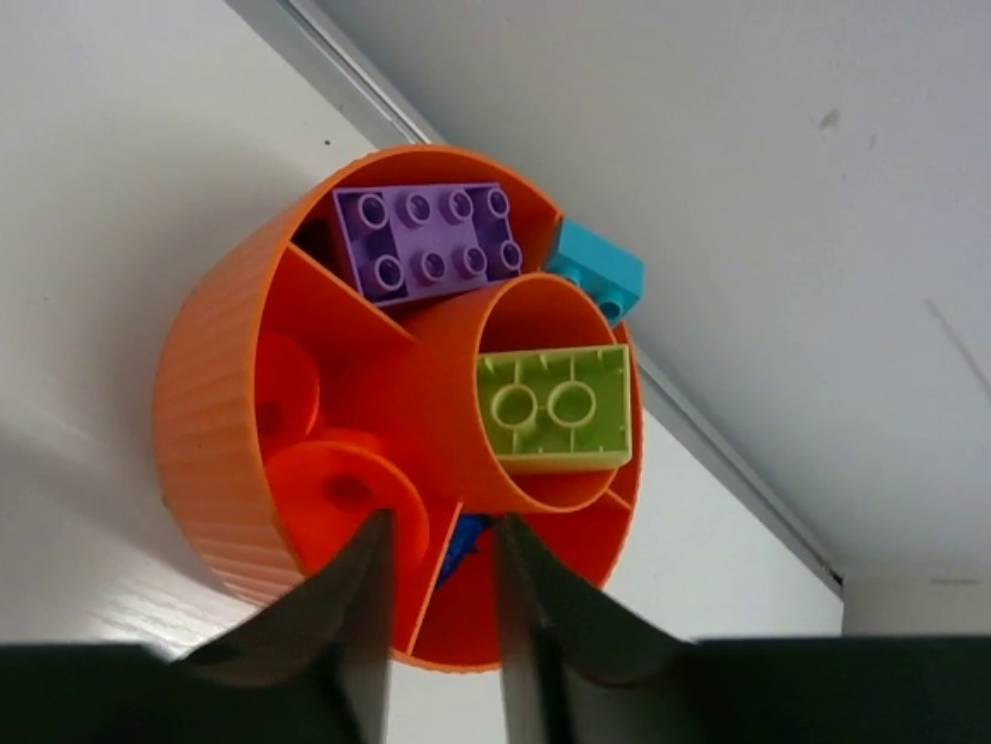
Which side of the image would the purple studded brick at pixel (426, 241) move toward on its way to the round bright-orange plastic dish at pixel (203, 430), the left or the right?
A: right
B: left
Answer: B
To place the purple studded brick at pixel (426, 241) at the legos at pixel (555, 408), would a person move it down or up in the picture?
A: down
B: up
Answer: A
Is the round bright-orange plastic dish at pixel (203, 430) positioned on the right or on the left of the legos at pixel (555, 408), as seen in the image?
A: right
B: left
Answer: B
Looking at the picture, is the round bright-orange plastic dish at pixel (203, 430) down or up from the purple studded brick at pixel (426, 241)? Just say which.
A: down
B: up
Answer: A
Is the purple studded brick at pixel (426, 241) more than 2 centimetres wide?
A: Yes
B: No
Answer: A
